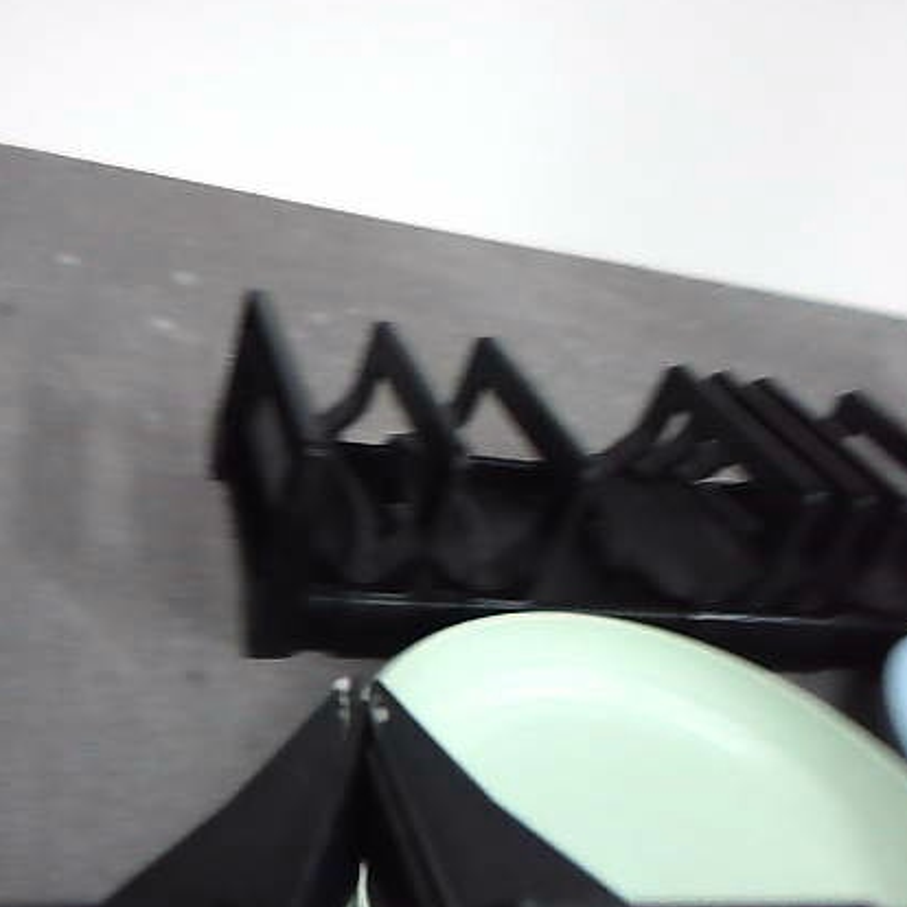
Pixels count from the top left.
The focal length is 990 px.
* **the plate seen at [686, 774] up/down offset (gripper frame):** 12.2 cm down
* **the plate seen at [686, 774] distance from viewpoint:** 32.6 cm
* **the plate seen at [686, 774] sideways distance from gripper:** 10.6 cm to the right
